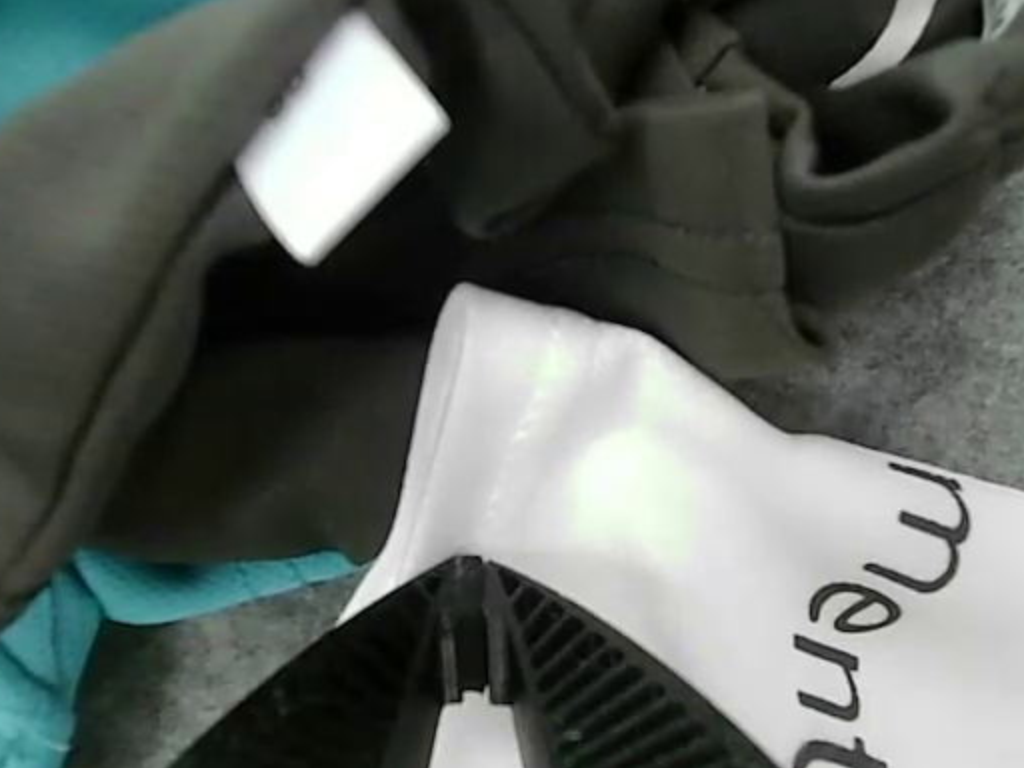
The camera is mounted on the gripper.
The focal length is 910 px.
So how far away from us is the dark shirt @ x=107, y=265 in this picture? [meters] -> 0.070
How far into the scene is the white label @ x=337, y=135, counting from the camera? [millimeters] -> 70
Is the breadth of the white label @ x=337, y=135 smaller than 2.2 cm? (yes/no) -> Yes
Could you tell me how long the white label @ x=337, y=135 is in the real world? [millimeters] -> 16
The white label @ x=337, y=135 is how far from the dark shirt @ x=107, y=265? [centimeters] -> 2.0
